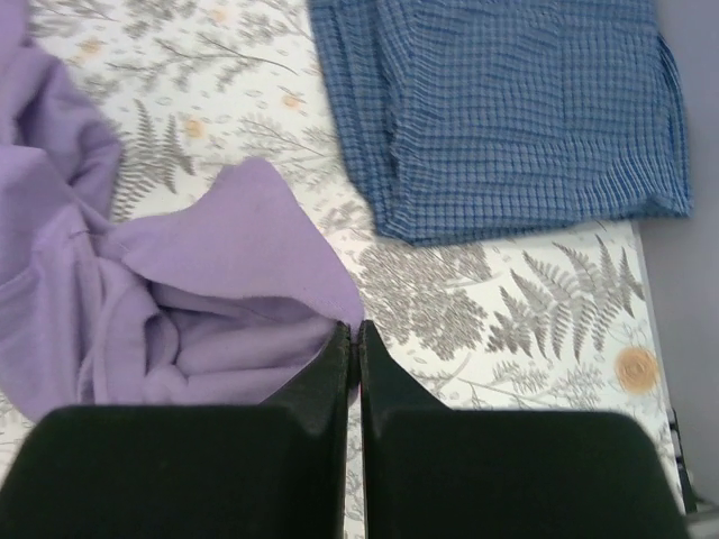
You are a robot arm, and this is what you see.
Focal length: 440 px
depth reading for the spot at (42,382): 24.5 cm
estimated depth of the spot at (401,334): 34.2 cm
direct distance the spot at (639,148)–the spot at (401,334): 25.4 cm
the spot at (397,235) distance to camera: 33.3 cm
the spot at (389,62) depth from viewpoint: 33.9 cm
